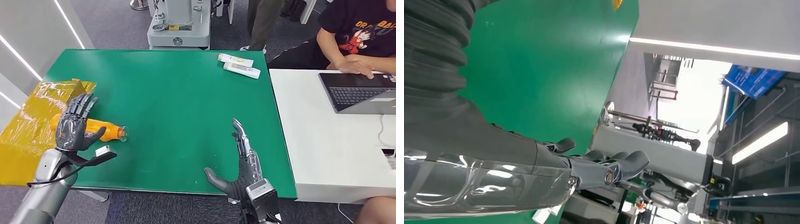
The camera is separated from pixel (x=646, y=190) by 76 in.
Straight-line distance, pixel (x=513, y=128) to pixel (x=646, y=190): 68 in.
The distance from the camera to pixel (x=498, y=119) is 16 in.
